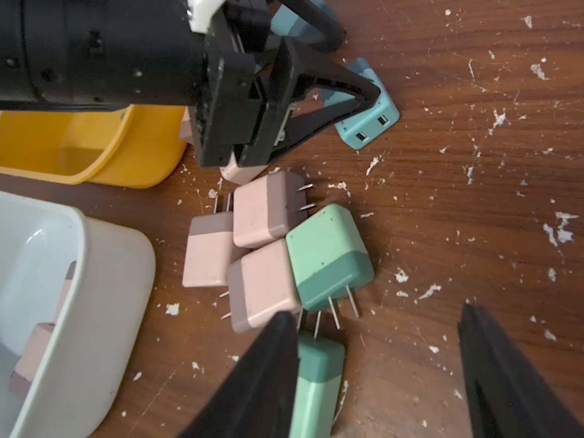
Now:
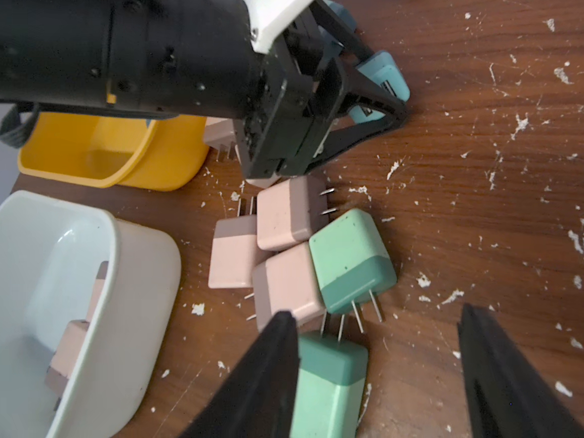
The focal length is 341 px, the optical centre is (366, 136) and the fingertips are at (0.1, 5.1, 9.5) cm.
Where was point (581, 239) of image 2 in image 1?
[556, 232]
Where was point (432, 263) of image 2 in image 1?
[410, 258]
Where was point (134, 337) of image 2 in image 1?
[104, 339]
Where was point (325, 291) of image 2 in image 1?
[301, 288]
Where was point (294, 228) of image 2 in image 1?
[271, 224]
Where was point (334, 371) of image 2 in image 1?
[309, 368]
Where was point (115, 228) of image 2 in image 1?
[84, 226]
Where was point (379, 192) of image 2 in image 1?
[358, 187]
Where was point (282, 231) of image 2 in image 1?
[259, 228]
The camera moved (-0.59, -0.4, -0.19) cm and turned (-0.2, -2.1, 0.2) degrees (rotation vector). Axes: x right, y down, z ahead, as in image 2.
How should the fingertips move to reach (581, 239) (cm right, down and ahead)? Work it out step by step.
In image 1: (556, 232)
Lens distortion: small
Without the rotation = (556, 232) rotated by (0.2, 2.1, -0.2) degrees = (573, 232)
Disparity in x = 573 − 581 = -8 px, too small to triangulate
Depth by eye ≈ 18.2 cm
Right of the camera ≈ 11.5 cm
Down from the camera ≈ 5.1 cm
Offset = (right, down, depth) − fingertips = (11.5, 5.1, 18.2) − (0.1, 5.1, 9.5) = (11.4, 0.0, 8.7) cm
Would closing now pinch that exact spot? no
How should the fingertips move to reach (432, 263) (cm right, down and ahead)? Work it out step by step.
In image 1: (410, 258)
Lens distortion: small
Without the rotation = (410, 258) rotated by (0.2, 2.1, -0.2) degrees = (423, 257)
Disparity in x = 423 − 432 = -9 px, too small to triangulate
Depth by eye ≈ 21.2 cm
Right of the camera ≈ 4.1 cm
Down from the camera ≈ 7.4 cm
Offset = (right, down, depth) − fingertips = (4.1, 7.4, 21.2) − (0.1, 5.1, 9.5) = (4.0, 2.3, 11.7) cm
Would closing now pinch that exact spot? no
